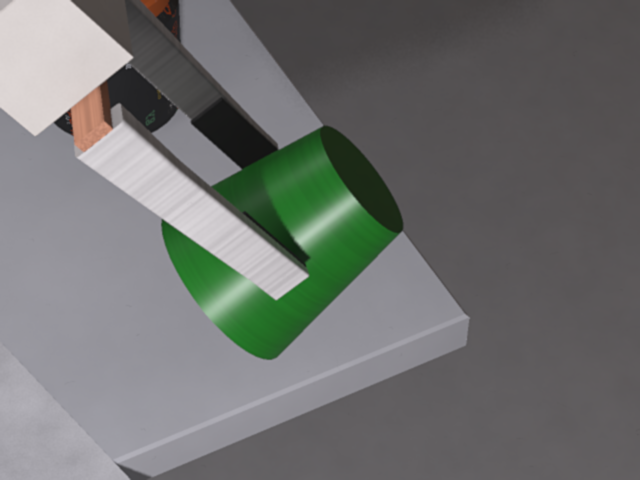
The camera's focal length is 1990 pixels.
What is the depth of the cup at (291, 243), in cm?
84.6
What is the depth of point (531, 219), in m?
2.433
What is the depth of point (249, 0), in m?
2.687
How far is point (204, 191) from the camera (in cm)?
77.2
